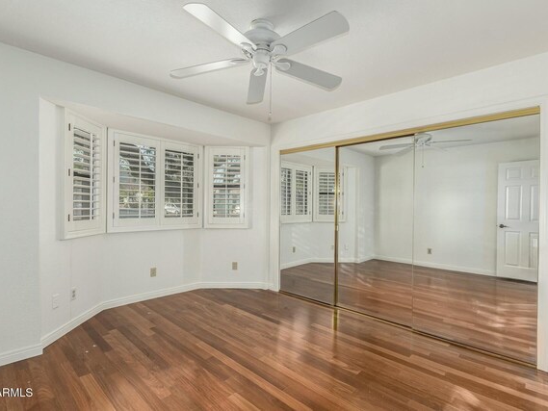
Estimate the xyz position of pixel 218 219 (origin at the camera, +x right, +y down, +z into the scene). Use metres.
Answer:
(-0.84, 0.22, 4.27)

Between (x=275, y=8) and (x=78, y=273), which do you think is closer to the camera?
(x=275, y=8)

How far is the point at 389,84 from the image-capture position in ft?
9.43

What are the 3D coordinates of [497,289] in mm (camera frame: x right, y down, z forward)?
(2069, 776, 2628)

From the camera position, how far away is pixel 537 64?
229 cm

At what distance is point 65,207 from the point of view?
2671mm

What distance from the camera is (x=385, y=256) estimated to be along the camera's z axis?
12.6ft

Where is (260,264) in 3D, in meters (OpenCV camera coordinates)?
(-0.21, 0.90, 4.35)

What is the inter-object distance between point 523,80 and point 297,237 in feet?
9.85

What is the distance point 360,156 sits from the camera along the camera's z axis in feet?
12.1

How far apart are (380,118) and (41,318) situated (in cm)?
383

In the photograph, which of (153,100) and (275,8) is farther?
(153,100)

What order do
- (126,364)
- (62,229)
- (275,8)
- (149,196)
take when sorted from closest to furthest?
(275,8), (126,364), (62,229), (149,196)

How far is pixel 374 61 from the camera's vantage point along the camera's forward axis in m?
2.43

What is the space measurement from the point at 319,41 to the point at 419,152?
1984 millimetres

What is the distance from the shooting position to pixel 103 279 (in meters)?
3.40

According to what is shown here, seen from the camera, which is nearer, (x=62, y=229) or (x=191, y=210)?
(x=62, y=229)

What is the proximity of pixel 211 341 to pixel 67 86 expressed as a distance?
8.72ft

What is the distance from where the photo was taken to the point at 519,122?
2415 millimetres

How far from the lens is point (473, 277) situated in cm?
282

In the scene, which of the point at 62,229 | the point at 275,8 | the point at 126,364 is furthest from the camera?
the point at 62,229

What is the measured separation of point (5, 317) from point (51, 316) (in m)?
0.38

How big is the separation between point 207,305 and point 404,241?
2649 millimetres
